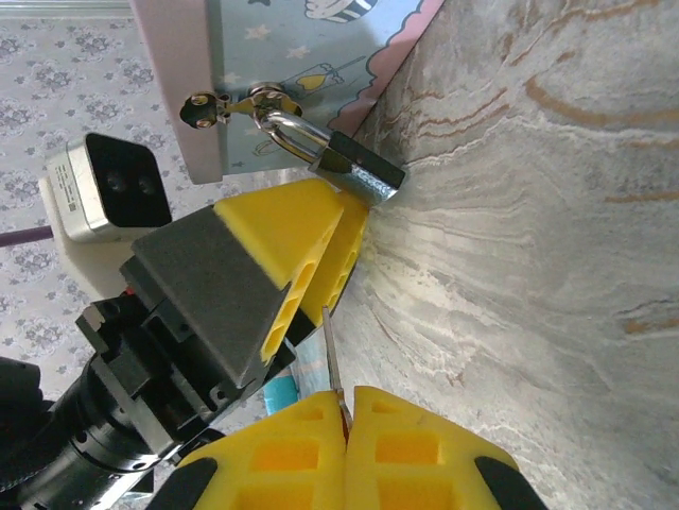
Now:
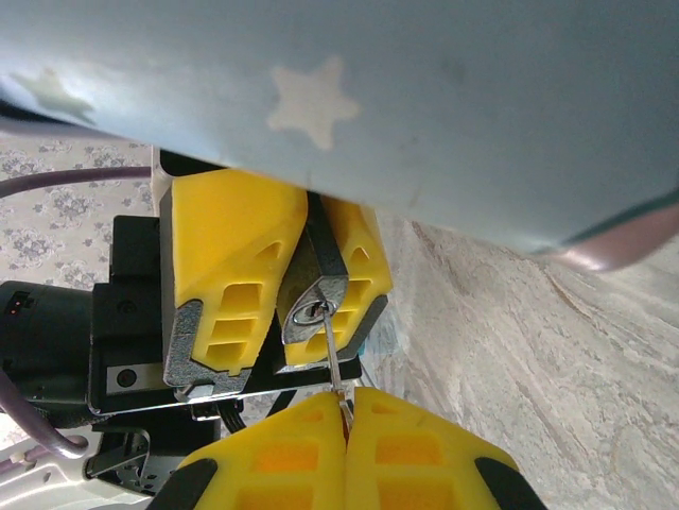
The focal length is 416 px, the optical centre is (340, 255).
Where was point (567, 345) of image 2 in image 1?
[392, 370]
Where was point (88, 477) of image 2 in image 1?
out of view
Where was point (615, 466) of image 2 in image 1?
hidden
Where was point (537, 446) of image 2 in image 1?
hidden
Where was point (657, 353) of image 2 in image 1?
[425, 361]
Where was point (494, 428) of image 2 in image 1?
hidden
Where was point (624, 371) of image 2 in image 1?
[417, 381]
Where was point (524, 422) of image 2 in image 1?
hidden
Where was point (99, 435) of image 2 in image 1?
out of view
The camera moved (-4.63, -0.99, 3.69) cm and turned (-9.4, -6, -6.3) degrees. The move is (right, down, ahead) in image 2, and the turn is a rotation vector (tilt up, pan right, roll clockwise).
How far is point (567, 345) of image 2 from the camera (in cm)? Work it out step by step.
In image 1: (392, 370)
Lens distortion: small
Corrected for the turn = (392, 370) rotated by (9.4, 6, 6.3) degrees = (425, 308)
Disparity in x = 425 - 567 = -142 px
Pixels from centre = 425 - 340 = 85 px
Depth = (focal length · move right - pixels from centre · move ahead) / disparity = (416 · (-4.63) - 85 · 3.69) / (-142) = (-1926.08 - 313.65) / (-142) = -2239.73 / (-142) = 15.8 cm
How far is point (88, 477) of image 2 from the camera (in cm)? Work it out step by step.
In image 1: out of view, so can't triangulate
Depth by eye ≈ 24.6 cm
